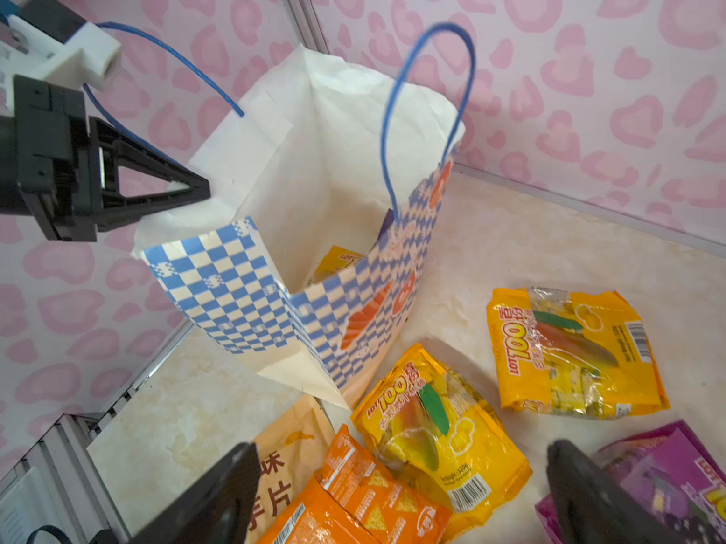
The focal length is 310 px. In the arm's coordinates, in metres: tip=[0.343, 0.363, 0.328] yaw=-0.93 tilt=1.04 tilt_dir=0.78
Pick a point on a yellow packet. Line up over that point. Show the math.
Yellow packet: pixel (575, 358)
Where the gripper would land: (458, 481)
Offset right in the image ~ 0.136 m
Offset up in the image ~ 0.104 m
Image right, in the arm's axes = (cos(yaw), sin(yaw)) = (cos(-0.93), sin(-0.93)) = (0.598, -0.802)
Image up, in the arm's axes = (-sin(yaw), cos(yaw)) = (0.802, 0.598)
Move = offset right * image right + offset up * image up = 0.136 * (0.598, -0.802) + 0.104 * (0.802, 0.598) = (0.165, -0.047) m
New position = tip + move = (0.343, 0.363) + (0.165, -0.047) = (0.508, 0.316) m
Length of the move = sqrt(0.165**2 + (-0.047)**2) = 0.172 m
Lined up to begin with (within 0.02 m)? 0.172 >= 0.02, so no
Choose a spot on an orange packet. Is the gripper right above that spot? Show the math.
Orange packet: pixel (404, 519)
Where the gripper would land: (458, 481)
Offset right in the image ~ -0.052 m
Offset up in the image ~ -0.029 m
Image right, in the arm's axes = (cos(yaw), sin(yaw)) = (cos(-0.93), sin(-0.93)) = (0.598, -0.802)
Image up, in the arm's axes = (-sin(yaw), cos(yaw)) = (0.802, 0.598)
Move = offset right * image right + offset up * image up = -0.052 * (0.598, -0.802) + (-0.029) * (0.802, 0.598) = (-0.054, 0.024) m
New position = tip + move = (0.343, 0.363) + (-0.054, 0.024) = (0.289, 0.387) m
Length of the move = sqrt((-0.054)**2 + 0.024**2) = 0.059 m
Lined up (within 0.02 m)? 0.059 >= 0.02, so no
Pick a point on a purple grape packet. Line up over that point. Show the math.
Purple grape packet: pixel (659, 463)
Where the gripper would land: (458, 481)
Offset right in the image ~ 0.176 m
Offset up in the image ~ 0.010 m
Image right, in the arm's axes = (cos(yaw), sin(yaw)) = (cos(-0.93), sin(-0.93)) = (0.598, -0.802)
Image up, in the arm's axes = (-sin(yaw), cos(yaw)) = (0.802, 0.598)
Move = offset right * image right + offset up * image up = 0.176 * (0.598, -0.802) + 0.010 * (0.802, 0.598) = (0.113, -0.135) m
New position = tip + move = (0.343, 0.363) + (0.113, -0.135) = (0.456, 0.228) m
Length of the move = sqrt(0.113**2 + (-0.135)**2) = 0.176 m
Lined up to begin with (within 0.02 m)? 0.176 >= 0.02, so no
